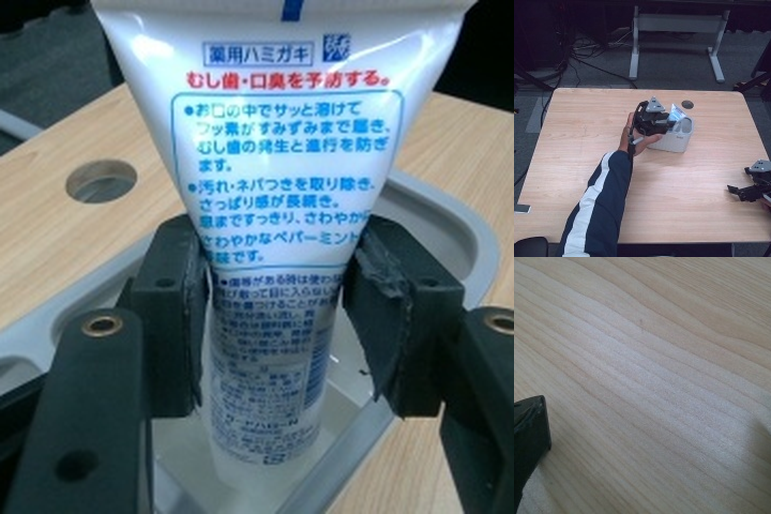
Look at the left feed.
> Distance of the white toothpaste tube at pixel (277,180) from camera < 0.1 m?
Yes.
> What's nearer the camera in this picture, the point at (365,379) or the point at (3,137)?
The point at (365,379).
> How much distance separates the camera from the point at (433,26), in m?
0.078 m.
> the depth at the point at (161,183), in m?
0.321 m.
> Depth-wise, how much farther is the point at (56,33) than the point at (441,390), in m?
1.848 m.
